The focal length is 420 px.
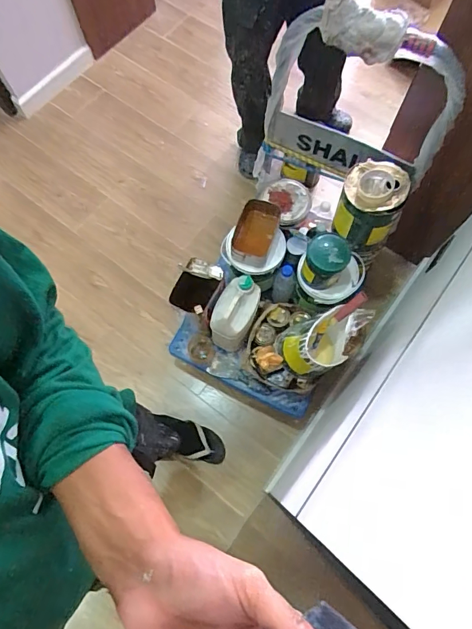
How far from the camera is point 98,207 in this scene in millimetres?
1666

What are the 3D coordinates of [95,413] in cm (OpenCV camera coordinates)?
(-11.6, 8.2, 34.4)

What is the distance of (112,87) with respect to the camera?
1825mm

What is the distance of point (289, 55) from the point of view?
98.9 cm

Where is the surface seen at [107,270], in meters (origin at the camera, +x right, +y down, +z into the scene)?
(-0.480, -0.163, 1.557)

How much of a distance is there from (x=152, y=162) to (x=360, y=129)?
99.6cm

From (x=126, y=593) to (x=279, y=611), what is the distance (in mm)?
98

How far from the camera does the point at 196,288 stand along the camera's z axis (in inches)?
44.29

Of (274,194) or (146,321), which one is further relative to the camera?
(146,321)

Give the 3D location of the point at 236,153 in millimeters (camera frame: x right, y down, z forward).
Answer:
(1, -669, 1737)

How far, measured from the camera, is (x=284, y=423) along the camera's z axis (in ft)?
4.553

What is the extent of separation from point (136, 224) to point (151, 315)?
38.2cm

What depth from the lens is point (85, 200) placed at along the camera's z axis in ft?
5.506

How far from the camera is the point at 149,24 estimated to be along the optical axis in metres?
1.965

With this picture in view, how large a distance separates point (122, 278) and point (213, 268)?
53.5 centimetres

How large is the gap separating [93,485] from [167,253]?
1.318m

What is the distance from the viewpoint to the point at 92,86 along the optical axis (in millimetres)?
1847

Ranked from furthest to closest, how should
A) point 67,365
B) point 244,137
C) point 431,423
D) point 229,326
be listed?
point 244,137, point 229,326, point 431,423, point 67,365

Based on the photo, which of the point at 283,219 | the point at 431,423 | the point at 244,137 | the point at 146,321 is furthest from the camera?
the point at 244,137

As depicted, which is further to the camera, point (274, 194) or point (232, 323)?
point (274, 194)

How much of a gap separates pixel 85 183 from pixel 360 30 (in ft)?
4.033

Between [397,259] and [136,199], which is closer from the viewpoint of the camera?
[397,259]

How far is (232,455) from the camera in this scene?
133.6 centimetres
